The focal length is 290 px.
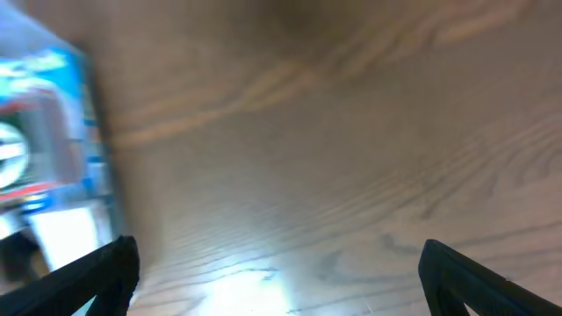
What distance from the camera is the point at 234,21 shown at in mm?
320

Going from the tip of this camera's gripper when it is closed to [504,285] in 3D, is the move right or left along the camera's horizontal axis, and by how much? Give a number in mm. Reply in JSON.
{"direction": "right", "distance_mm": 51}

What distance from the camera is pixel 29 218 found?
0.897ft

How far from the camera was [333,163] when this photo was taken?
0.32m

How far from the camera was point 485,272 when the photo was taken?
7.0 centimetres

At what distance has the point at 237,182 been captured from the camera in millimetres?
320

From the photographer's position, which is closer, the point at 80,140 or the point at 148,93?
the point at 80,140

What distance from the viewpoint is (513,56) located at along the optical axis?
1.034 feet

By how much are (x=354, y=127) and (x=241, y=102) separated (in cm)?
13.0

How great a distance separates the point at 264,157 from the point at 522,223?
29.8cm

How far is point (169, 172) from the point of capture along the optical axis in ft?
1.05

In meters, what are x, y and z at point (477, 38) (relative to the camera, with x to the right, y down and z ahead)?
(0.223, -0.133, 0.316)

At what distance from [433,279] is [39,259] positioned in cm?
34.8

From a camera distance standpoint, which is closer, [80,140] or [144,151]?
[80,140]

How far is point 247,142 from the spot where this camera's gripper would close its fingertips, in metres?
0.23

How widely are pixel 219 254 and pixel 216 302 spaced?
54 mm

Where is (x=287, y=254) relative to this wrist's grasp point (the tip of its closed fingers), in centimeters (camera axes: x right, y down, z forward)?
(1.0, 7.4, 22.5)

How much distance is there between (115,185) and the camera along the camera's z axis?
1.048ft

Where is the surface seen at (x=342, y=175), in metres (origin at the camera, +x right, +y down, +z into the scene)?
(0.072, 0.021, 0.318)

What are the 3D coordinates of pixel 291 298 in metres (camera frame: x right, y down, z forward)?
(0.015, 0.159, 0.319)

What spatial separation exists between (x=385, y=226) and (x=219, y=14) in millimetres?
303

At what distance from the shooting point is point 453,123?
316 mm

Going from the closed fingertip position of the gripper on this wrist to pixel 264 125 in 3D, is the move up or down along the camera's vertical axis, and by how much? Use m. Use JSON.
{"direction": "up", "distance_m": 0.070}

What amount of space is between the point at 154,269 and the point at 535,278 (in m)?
0.43

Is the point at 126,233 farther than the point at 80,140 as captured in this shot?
Yes
